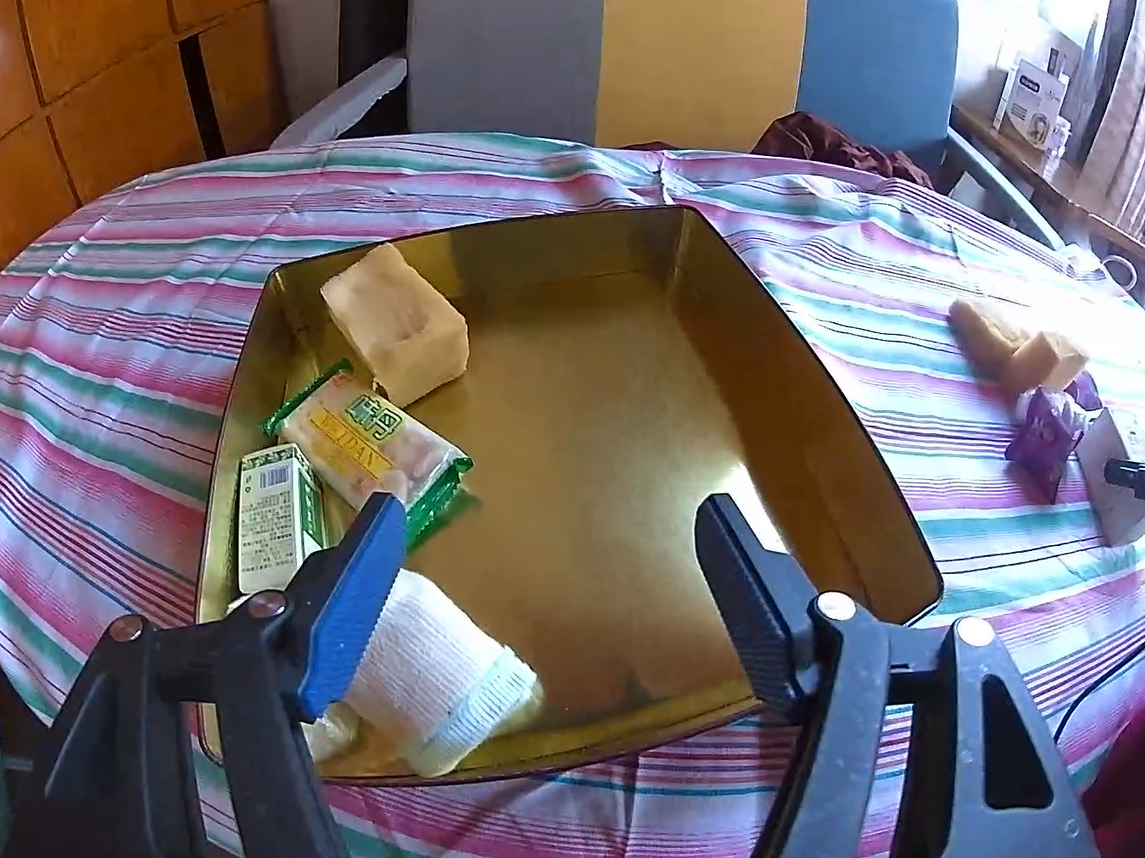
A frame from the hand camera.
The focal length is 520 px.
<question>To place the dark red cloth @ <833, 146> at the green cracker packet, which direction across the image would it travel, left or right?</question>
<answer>Left</answer>
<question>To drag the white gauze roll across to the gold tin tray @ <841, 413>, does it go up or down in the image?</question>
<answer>Up</answer>
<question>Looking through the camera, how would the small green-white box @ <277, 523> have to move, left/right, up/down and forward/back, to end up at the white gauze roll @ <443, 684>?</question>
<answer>8.0 cm right, 3.2 cm down, 5.1 cm back</answer>
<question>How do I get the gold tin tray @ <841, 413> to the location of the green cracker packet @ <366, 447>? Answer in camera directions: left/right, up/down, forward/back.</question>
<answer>21.5 cm left, 1.6 cm down, 2.0 cm forward</answer>
